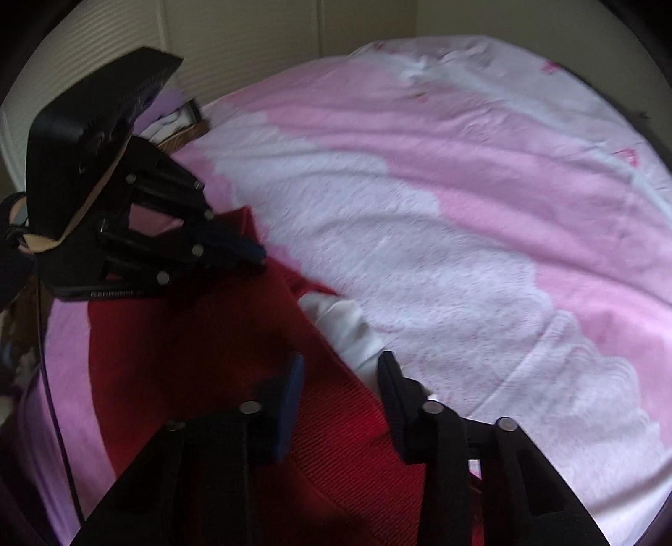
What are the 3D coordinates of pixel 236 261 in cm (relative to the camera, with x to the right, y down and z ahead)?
(-6.6, -1.7, 15.4)

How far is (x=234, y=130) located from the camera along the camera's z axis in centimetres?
37.1

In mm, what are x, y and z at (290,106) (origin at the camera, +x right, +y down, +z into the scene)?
(-86, -318, 365)

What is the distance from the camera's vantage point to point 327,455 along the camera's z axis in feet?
0.329

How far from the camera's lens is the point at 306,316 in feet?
0.549

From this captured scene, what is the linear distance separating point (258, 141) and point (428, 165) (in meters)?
0.253

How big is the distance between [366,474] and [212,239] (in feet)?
0.497

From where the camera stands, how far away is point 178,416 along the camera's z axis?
119mm

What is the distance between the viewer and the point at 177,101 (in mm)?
347

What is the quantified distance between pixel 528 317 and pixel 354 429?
0.433ft

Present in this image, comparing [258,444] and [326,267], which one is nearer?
[258,444]

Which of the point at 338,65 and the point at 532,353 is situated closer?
the point at 532,353

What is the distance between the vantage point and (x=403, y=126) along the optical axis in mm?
288

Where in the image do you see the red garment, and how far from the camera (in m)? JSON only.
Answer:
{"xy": [188, 357], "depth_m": 0.139}

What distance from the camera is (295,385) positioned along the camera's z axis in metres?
0.095

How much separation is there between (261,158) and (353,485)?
32.0 cm

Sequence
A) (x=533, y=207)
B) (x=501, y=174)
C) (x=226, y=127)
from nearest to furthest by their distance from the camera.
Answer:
1. (x=533, y=207)
2. (x=501, y=174)
3. (x=226, y=127)

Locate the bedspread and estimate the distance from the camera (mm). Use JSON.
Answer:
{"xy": [461, 210], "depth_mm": 180}

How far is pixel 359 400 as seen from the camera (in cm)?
11.7
